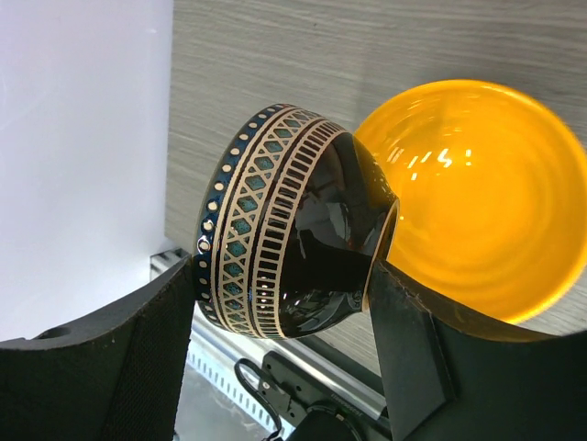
- the point at (57,258) observed depth (mm): 386
- line length the point at (553,268) to the point at (141,150) (mm): 399
- viewer distance to the point at (127,288) (mm): 480
- the point at (393,20) camera depth (mm): 236
- camera-to-point at (62,414) distance (mm): 60
